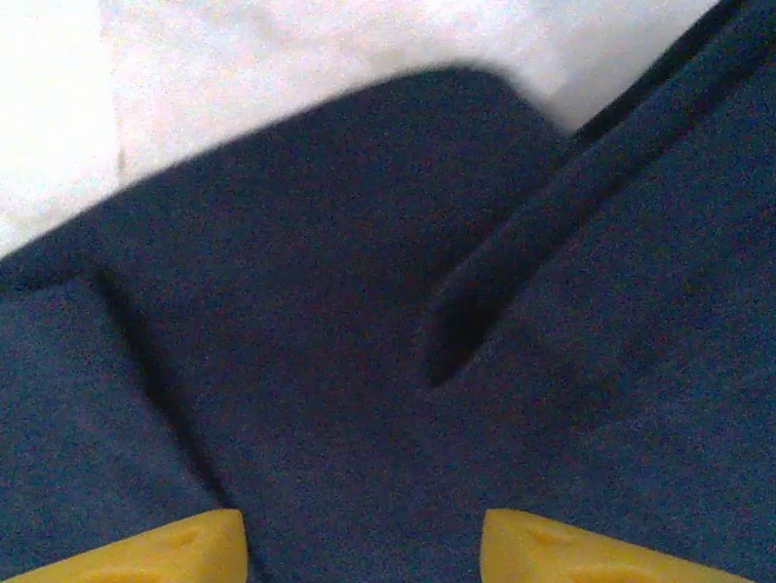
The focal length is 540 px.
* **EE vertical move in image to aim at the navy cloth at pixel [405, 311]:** Up
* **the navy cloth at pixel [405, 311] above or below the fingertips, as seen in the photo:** Above
